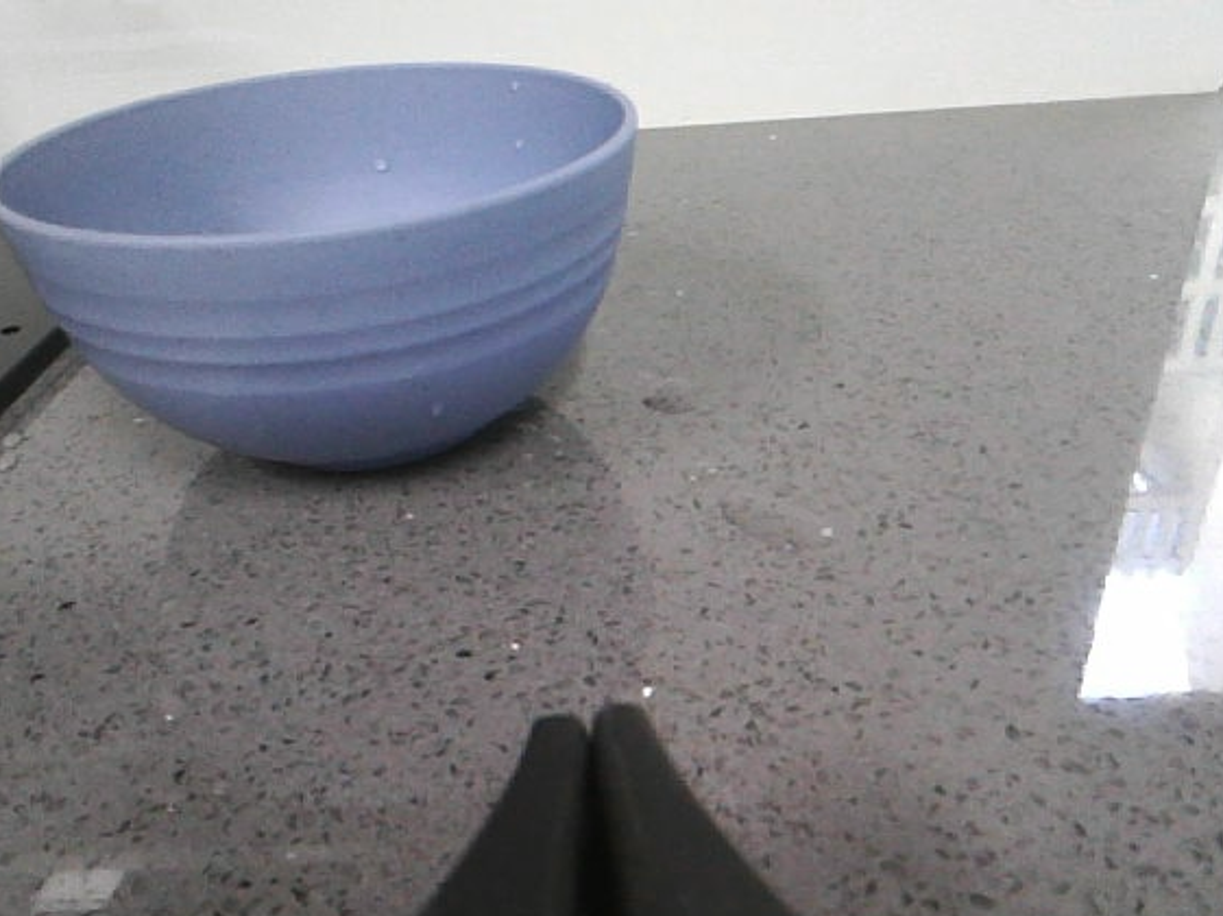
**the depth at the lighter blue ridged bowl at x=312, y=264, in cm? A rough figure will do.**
Depth: 19 centimetres.

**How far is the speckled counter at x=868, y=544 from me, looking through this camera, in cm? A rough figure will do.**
That's 23 centimetres.

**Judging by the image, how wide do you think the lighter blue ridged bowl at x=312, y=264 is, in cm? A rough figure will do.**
Close to 12 centimetres.

